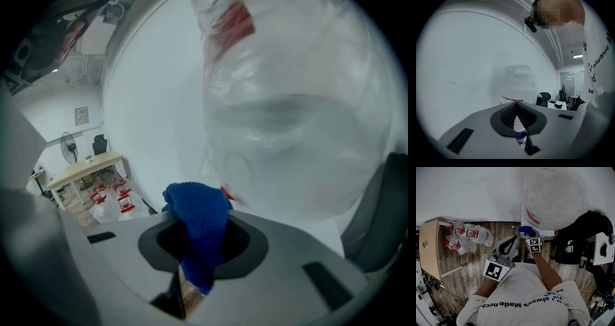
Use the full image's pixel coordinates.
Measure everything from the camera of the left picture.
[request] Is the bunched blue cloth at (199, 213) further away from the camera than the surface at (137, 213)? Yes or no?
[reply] no
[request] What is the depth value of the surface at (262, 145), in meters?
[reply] about 0.240 meters
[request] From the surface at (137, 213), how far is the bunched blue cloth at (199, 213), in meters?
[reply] about 0.830 meters
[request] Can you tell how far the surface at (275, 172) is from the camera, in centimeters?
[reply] about 24.6 centimeters
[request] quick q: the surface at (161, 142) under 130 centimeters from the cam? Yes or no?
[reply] yes
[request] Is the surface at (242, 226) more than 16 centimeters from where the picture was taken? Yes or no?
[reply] no
